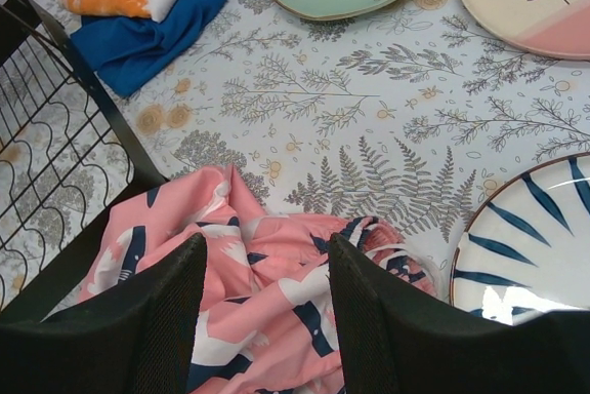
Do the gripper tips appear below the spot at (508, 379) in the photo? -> no
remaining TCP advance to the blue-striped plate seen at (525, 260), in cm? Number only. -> 5.8
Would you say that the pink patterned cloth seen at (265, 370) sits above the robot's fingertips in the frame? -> no
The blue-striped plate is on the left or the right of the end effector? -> right
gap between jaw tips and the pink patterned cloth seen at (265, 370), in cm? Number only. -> 14.1
